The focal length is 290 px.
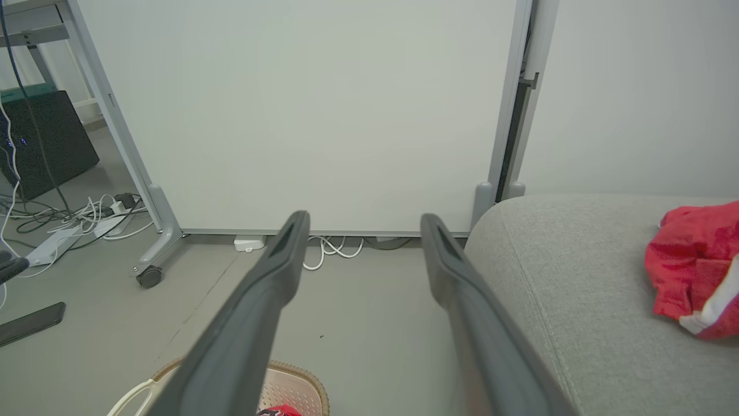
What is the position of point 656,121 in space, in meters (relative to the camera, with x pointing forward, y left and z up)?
(0.591, -0.647, 0.190)

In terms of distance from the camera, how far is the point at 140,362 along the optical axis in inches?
23.68

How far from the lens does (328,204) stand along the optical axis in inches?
31.82

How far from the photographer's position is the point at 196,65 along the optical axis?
640 mm

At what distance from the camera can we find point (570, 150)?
2.145 ft

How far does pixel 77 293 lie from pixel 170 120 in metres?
0.597

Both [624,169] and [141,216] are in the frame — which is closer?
[624,169]

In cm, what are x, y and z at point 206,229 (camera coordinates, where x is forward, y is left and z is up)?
(90.5, 52.0, -7.4)

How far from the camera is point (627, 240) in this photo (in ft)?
1.037

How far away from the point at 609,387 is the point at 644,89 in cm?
66.5

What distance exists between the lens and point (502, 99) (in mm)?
616

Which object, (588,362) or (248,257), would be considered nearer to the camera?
(588,362)

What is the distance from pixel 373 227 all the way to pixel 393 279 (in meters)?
0.160

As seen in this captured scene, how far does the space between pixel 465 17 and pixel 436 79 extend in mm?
125

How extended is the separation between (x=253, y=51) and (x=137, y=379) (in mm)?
747

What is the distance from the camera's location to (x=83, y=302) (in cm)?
75.8

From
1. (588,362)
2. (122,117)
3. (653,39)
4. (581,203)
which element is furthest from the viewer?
(122,117)

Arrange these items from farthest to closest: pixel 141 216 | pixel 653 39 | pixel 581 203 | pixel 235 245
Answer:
pixel 141 216 → pixel 235 245 → pixel 653 39 → pixel 581 203

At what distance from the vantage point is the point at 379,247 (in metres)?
0.894

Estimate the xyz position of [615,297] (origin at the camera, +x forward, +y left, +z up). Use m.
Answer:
(0.256, -0.236, -0.086)

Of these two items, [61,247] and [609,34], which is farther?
[61,247]

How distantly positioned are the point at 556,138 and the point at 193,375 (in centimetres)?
78.4

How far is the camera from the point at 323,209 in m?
0.819
